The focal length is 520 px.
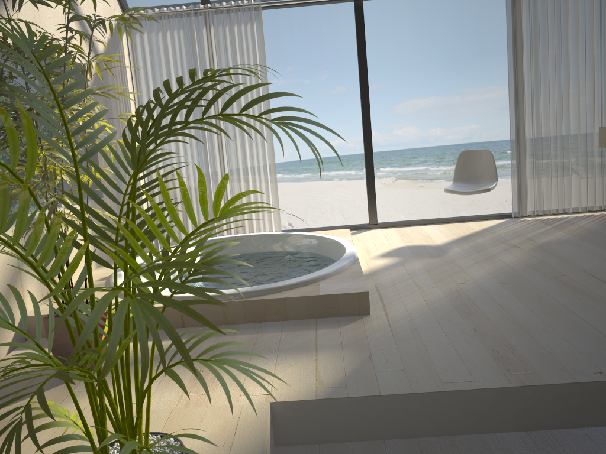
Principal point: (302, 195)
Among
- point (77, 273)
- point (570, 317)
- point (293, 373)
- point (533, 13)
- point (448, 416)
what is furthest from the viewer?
point (533, 13)

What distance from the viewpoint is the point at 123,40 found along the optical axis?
4.57m

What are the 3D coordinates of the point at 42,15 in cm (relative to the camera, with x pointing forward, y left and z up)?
(321, 160, 111)

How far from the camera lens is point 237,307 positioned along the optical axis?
2.70m

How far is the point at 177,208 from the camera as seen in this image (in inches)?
186

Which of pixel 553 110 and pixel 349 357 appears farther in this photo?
pixel 553 110

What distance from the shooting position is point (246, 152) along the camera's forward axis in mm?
4652

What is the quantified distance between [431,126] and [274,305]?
503 inches

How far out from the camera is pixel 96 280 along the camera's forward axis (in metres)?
3.34

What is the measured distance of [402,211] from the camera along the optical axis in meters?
15.1

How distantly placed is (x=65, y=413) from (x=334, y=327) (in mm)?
1501

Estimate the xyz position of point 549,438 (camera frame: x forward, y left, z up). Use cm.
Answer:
(184, -86, -85)

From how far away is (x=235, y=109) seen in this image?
15.2ft

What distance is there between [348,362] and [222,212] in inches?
54.9

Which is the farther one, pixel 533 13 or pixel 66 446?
pixel 533 13

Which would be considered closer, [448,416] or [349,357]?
[448,416]

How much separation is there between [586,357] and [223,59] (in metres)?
3.62

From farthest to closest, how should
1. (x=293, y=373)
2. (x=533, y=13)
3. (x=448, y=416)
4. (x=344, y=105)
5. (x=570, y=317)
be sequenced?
(x=344, y=105)
(x=533, y=13)
(x=570, y=317)
(x=293, y=373)
(x=448, y=416)

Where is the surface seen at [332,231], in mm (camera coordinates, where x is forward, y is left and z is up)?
(4253, -243, -291)

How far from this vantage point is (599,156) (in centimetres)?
459

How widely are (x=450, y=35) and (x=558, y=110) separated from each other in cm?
1043

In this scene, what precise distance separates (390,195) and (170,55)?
1120 centimetres

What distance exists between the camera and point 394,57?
14.5 meters
